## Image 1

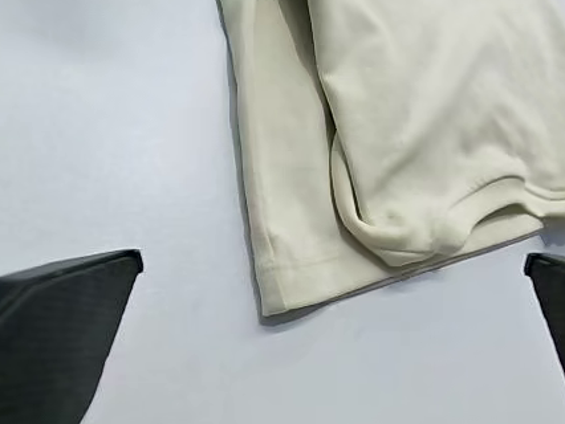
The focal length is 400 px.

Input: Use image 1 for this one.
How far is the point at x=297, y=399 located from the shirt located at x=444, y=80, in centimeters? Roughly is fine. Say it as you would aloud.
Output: twenty centimetres
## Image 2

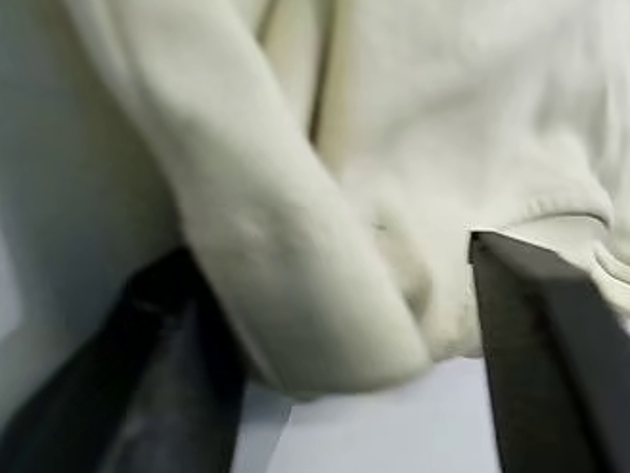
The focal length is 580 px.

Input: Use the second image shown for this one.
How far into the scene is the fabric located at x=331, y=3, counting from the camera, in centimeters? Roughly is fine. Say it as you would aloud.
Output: eight centimetres
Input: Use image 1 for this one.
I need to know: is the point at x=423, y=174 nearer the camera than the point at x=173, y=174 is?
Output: no
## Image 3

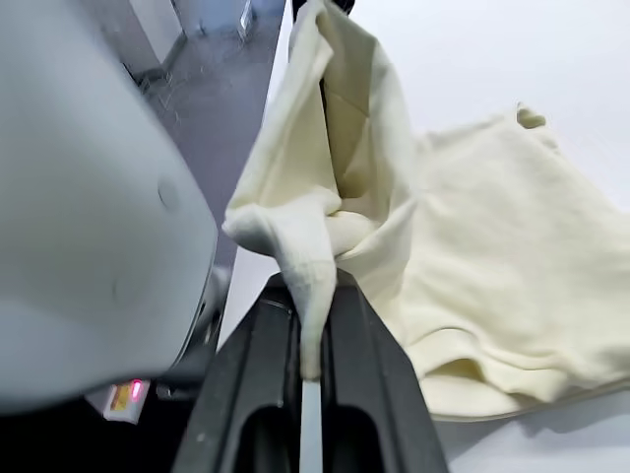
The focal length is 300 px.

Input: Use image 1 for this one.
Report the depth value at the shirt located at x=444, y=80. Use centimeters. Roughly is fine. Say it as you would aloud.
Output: twenty-four centimetres
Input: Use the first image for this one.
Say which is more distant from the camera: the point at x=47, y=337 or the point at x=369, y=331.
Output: the point at x=369, y=331
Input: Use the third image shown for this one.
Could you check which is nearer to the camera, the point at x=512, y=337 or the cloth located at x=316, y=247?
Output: the cloth located at x=316, y=247
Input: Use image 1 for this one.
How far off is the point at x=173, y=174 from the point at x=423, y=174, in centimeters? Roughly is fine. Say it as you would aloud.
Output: thirteen centimetres
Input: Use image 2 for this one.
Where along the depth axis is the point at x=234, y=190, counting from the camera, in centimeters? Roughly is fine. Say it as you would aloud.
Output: six centimetres
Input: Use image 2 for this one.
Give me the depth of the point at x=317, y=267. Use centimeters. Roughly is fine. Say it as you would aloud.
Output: seven centimetres
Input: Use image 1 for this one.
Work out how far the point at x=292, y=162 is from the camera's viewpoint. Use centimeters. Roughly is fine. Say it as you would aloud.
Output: twenty centimetres
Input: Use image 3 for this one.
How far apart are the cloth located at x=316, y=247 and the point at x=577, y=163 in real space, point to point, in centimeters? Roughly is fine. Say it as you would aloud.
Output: twenty-seven centimetres
